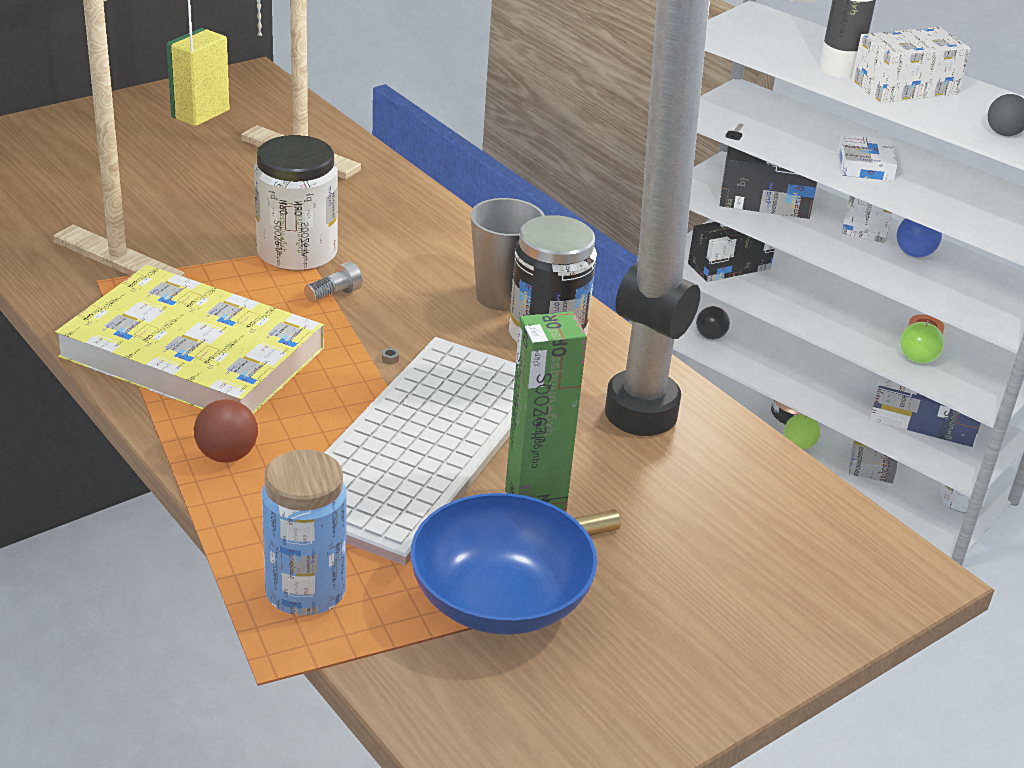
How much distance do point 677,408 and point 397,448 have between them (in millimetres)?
273

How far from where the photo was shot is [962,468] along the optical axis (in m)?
2.32

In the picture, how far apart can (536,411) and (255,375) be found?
30.9cm

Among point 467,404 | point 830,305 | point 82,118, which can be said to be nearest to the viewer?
point 467,404

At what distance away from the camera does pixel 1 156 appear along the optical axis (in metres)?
1.80

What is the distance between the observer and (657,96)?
1.24m

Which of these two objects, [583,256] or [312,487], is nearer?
[312,487]

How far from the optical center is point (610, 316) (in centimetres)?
160.8

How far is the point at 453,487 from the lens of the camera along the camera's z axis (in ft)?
4.38

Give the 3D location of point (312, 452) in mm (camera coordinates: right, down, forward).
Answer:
(-156, 54, 1182)

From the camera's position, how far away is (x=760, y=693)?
118.5 centimetres

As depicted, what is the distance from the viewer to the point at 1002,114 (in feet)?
6.67

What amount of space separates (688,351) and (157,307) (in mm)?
1214

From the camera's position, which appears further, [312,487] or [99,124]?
[99,124]

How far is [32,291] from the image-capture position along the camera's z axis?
1.57m

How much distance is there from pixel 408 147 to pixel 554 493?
187.7 centimetres

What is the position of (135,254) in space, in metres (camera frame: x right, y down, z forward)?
(-0.402, -0.138, 1.615)

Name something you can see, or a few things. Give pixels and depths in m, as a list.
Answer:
- keyboard (422, 444): 1.377 m
